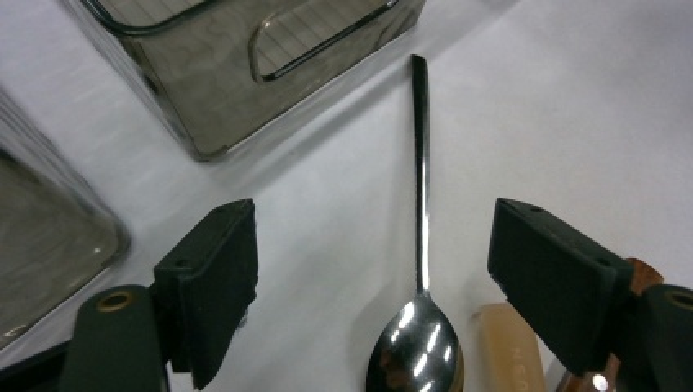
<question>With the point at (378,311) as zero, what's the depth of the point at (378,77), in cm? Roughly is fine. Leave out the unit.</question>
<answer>4</answer>
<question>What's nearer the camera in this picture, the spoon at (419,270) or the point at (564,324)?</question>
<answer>point at (564,324)</answer>
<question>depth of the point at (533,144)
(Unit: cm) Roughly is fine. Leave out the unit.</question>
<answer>19</answer>
